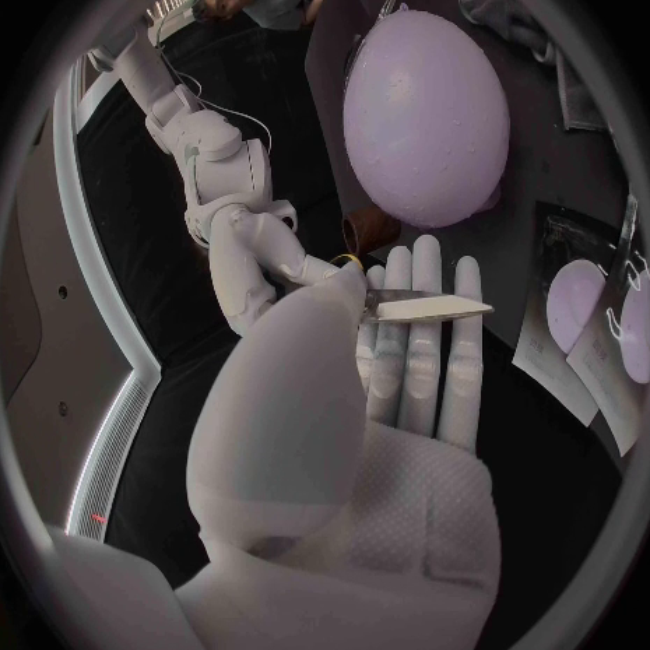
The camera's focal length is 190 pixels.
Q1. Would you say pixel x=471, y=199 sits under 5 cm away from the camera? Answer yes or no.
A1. No.

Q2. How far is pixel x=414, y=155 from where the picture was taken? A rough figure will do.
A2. 10 cm.

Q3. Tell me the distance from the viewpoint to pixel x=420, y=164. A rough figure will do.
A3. 10 cm.

